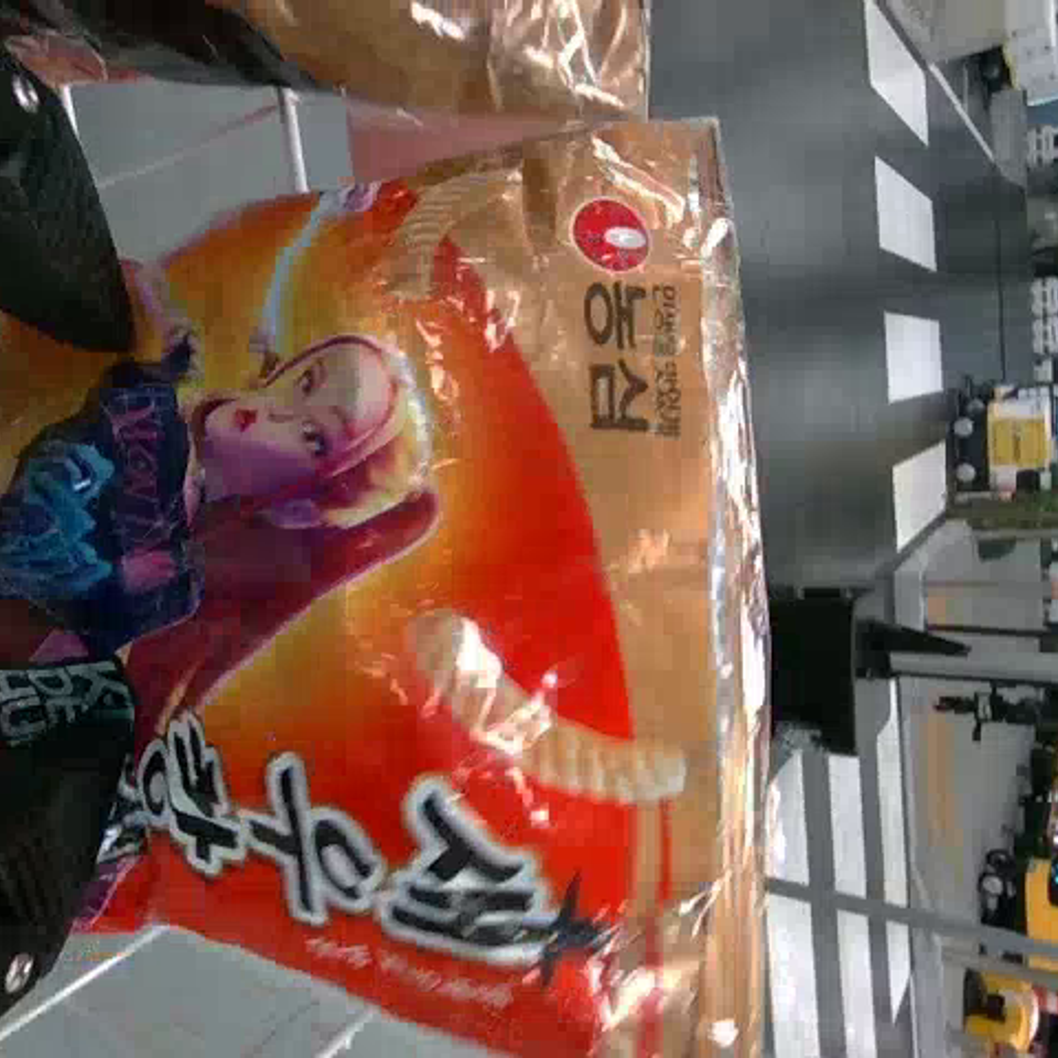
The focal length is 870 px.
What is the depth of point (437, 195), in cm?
13.7
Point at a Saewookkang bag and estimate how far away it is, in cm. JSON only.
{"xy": [395, 538], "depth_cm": 13.1}
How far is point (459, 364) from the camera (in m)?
0.13
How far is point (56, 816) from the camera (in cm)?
12.2
